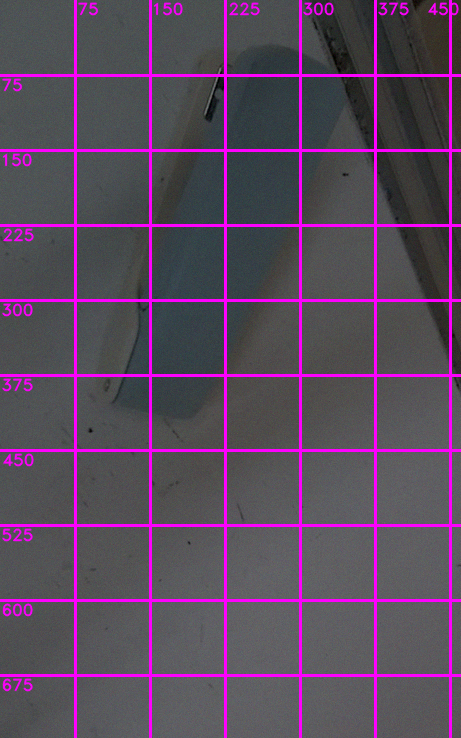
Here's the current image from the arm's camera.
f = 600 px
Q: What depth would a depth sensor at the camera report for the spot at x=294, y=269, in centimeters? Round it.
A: 31 centimeters
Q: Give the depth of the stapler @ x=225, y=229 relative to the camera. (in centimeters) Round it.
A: 23 centimeters
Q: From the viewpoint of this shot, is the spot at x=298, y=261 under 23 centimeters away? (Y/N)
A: N
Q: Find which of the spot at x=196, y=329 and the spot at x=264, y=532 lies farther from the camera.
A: The spot at x=264, y=532
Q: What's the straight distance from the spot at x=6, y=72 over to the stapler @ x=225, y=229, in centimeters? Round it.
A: 10 centimeters
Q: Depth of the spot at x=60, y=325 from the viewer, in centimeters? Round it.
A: 28 centimeters
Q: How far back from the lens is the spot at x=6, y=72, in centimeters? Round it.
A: 24 centimeters
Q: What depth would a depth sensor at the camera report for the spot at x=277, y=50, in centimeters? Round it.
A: 21 centimeters
